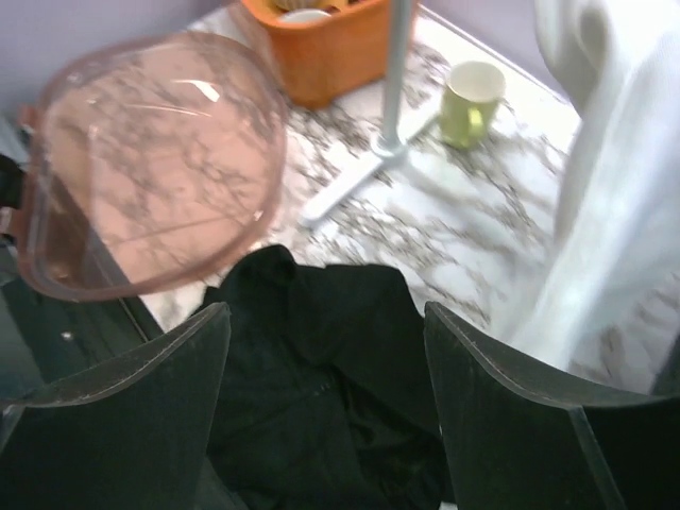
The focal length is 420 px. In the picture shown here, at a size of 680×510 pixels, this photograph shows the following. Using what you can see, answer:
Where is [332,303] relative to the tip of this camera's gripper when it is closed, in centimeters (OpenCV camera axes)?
(-0.6, 3.2, 31.8)

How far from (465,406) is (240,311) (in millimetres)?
377

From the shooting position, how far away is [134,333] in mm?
551

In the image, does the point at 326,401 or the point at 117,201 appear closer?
the point at 326,401

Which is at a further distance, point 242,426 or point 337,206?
point 337,206

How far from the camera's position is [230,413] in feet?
1.37

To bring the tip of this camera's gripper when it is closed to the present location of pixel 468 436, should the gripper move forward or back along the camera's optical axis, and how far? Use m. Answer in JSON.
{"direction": "back", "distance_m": 0.052}

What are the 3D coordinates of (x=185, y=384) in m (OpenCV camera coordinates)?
(-0.040, 0.032, 0.105)

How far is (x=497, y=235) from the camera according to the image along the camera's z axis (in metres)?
0.58

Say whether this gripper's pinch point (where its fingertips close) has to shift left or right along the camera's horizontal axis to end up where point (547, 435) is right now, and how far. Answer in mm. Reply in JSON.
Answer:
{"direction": "right", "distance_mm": 35}

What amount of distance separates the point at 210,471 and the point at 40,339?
29.7 centimetres

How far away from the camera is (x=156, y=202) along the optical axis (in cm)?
63.9

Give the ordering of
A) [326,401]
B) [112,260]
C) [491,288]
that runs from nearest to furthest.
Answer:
[326,401] < [491,288] < [112,260]

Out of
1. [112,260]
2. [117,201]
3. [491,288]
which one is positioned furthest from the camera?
[117,201]

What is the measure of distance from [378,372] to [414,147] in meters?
0.39

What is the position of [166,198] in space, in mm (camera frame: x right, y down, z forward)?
(-273, -91, 641)

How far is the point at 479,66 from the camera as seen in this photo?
578 millimetres

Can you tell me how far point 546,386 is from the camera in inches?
2.93

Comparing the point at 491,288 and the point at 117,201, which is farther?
the point at 117,201

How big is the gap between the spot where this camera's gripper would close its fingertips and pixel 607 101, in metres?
0.15

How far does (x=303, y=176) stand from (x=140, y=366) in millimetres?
576

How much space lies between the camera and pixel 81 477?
0.213ft

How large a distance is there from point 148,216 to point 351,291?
1.161ft

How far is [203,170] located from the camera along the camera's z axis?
0.66 m

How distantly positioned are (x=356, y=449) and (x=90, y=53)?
830 mm

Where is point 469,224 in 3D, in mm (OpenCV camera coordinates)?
(180, -46, 595)

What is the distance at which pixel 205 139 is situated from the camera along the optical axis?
689 mm
